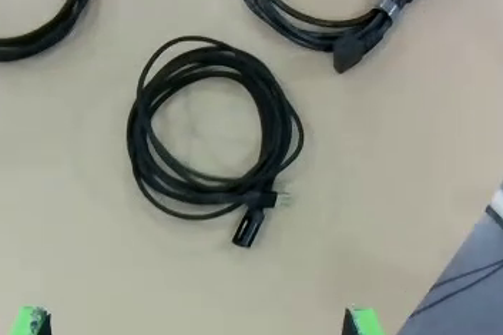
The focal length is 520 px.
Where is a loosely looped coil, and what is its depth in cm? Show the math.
Pixel: (138, 141)
Opposite edges: (175, 216), (247, 53)
Span in pixels = √((247 - 175)² + (216 - 53)²) = 178 px
Actual span ≈ 14.7 cm
Depth = focal length × actual span / span in pixels = 520 × 14.7 / 178 = 42.9 cm
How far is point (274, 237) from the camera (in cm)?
41.1
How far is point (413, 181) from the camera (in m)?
0.411
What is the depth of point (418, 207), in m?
0.407
